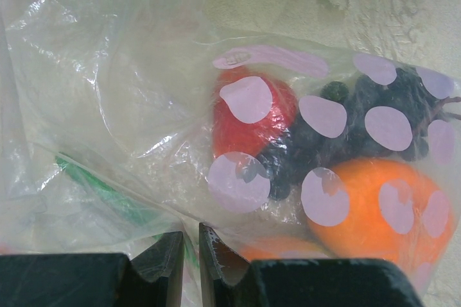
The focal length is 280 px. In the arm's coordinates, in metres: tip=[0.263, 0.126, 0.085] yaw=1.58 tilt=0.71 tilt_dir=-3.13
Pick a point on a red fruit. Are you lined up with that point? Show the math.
Red fruit: pixel (239, 137)
Going straight down, the gripper lands at: (191, 200)
Gap right in the picture ≈ 0.027 m
Gap up in the picture ≈ 0.047 m
Picture right, in the arm's axes = (cos(yaw), sin(yaw)) = (cos(1.58), sin(1.58)) = (-0.009, 1.000)
Picture up, in the arm's axes = (-sin(yaw), cos(yaw)) = (-1.000, -0.009)
Move = gap right · picture right + gap up · picture up = 0.027 · (-0.009, 1.000) + 0.047 · (-1.000, -0.009) = (-0.047, 0.027) m
Goal = tip + move = (0.263, 0.126) + (-0.047, 0.027) = (0.216, 0.153) m
Length of the move = √((-0.047)² + 0.027²) = 0.054 m
Lined up (within 0.02 m)? 0.054 ≥ 0.02, so no
